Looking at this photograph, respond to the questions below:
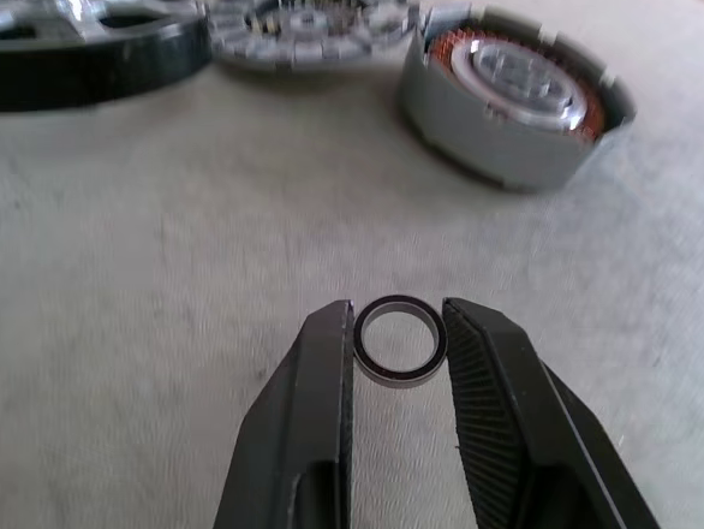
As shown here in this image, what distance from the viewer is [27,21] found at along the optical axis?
127mm

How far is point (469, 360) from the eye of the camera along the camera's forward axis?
3.24 inches

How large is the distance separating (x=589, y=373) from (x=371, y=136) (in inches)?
4.39

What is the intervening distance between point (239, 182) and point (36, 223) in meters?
0.06

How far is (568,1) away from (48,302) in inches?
14.48

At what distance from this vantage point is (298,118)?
7.03 inches

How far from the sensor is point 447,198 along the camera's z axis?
16.9 cm

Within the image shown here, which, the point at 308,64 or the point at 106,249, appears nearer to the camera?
the point at 106,249

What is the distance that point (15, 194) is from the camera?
5.10 inches

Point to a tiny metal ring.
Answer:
(400,340)

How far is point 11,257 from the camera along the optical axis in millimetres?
117

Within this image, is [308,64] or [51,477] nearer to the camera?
[51,477]

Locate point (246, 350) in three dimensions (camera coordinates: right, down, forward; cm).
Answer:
(-2.6, 2.2, 11.7)

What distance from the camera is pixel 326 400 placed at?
0.211 feet

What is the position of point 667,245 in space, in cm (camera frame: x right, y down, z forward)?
(12.3, -0.7, 18.2)

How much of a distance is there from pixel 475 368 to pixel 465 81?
5.02 inches

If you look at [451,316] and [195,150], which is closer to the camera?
[451,316]

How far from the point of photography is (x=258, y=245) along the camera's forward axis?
137 millimetres
